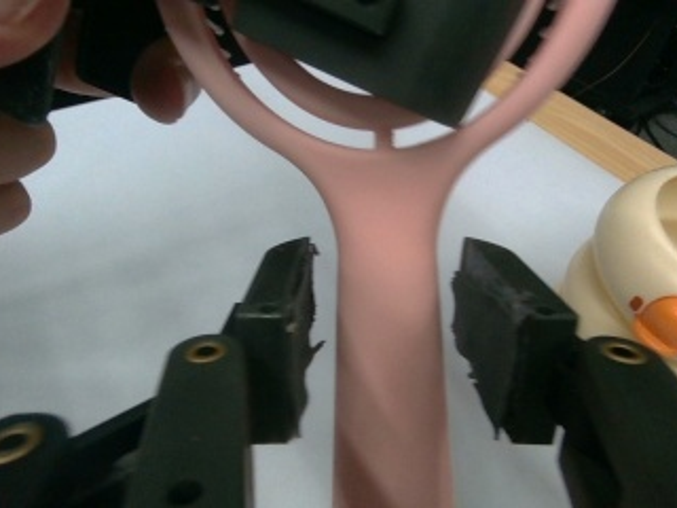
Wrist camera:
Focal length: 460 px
### Range to the orange button at (671, 320) in centimetres?
Roughly 15.0 cm.

### distance the point at (183, 252) and the handle at (390, 350)
In centimetres, please.
Roughly 22.2 cm.

### What distance is there between the point at (174, 189) and the orange button at (671, 320) in centimetres?
Roughly 28.7 cm.

### depth of the handle at (390, 350)
In centimetres, please.
Roughly 8.6 cm.

### In this picture, how far from the camera is the point at (337, 49) in centimetres?
Roughly 8.2 cm.

